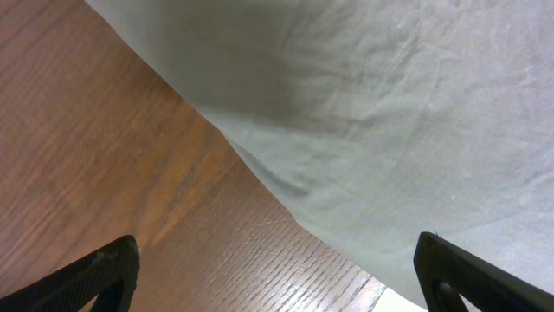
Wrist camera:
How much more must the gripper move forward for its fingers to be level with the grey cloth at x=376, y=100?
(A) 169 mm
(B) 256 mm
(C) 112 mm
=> C
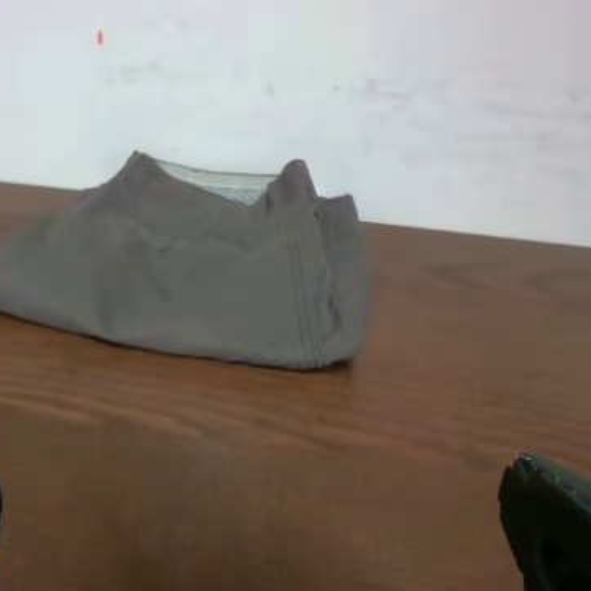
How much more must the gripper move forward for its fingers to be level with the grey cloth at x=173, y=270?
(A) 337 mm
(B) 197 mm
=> A
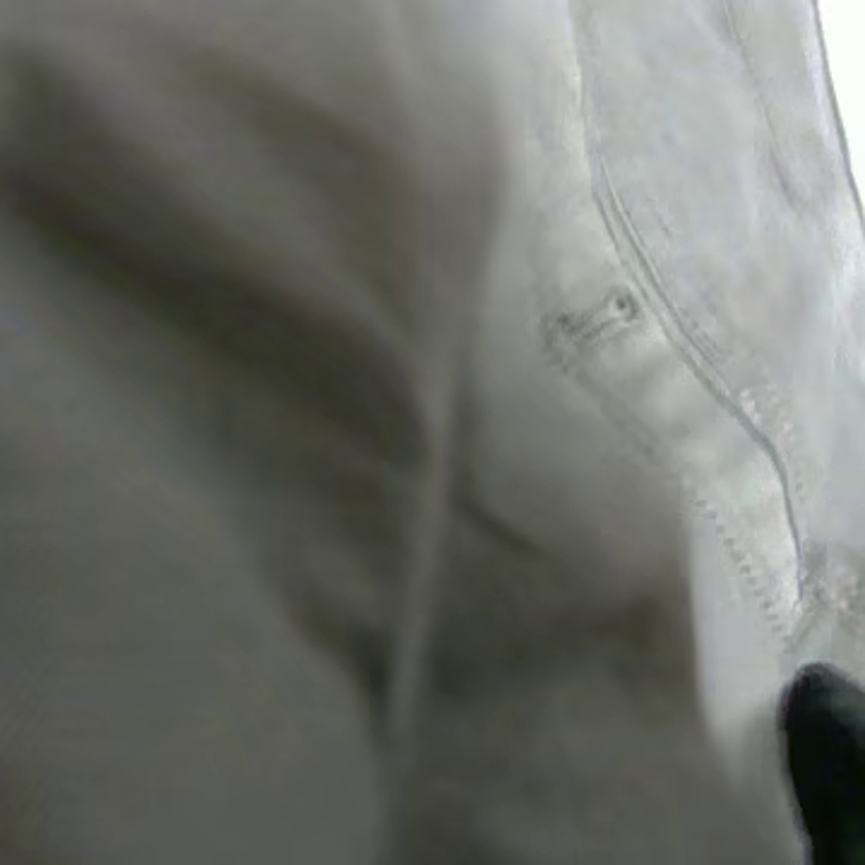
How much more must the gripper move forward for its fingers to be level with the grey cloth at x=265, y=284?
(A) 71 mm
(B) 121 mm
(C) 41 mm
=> C
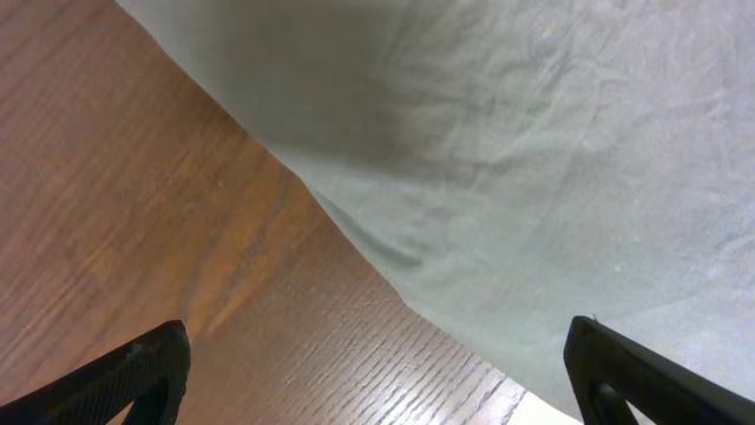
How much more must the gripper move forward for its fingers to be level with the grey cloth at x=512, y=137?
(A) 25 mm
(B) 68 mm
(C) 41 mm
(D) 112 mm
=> D
